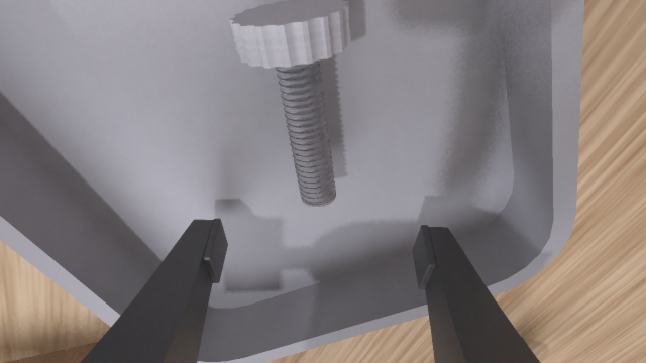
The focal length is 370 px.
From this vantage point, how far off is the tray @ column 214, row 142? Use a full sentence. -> The depth of the tray @ column 214, row 142 is 4.9in.
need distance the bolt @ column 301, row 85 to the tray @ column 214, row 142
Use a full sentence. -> The Euclidean distance from the bolt @ column 301, row 85 to the tray @ column 214, row 142 measures 1.7in.
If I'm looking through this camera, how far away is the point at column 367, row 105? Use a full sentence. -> In this image, the depth of the point at column 367, row 105 is roughly 4.8in.
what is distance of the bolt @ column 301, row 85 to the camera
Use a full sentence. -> The bolt @ column 301, row 85 appears at a camera distance of 3.7in.
